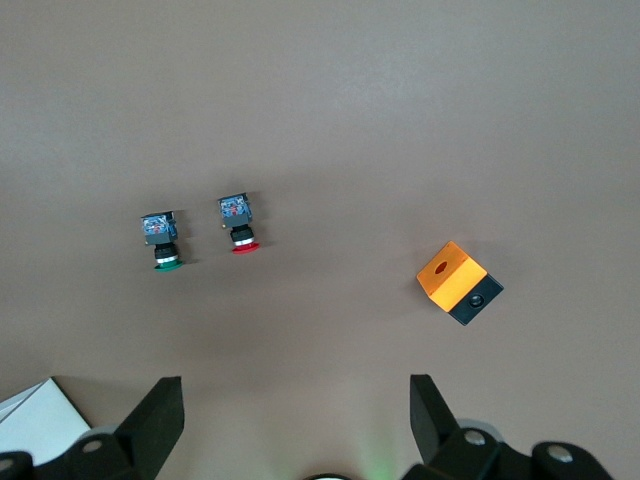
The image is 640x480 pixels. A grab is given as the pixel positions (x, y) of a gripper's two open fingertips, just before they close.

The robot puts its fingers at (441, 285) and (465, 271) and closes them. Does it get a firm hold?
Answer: No

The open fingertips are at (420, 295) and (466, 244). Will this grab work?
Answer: Yes

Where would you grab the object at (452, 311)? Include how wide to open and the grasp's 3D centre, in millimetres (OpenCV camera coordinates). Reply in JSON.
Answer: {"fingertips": [[430, 302], [483, 260]], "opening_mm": 88, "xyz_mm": [179, 54, 514]}

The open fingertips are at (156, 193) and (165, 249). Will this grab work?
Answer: No

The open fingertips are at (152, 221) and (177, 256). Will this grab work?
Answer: No

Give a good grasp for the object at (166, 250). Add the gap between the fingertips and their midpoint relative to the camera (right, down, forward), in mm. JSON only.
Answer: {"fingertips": [[140, 239], [189, 238]], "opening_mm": 70, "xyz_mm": [-219, -3, 536]}

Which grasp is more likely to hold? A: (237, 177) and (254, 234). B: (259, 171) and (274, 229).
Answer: A

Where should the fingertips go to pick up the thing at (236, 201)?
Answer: [[217, 212], [258, 204]]

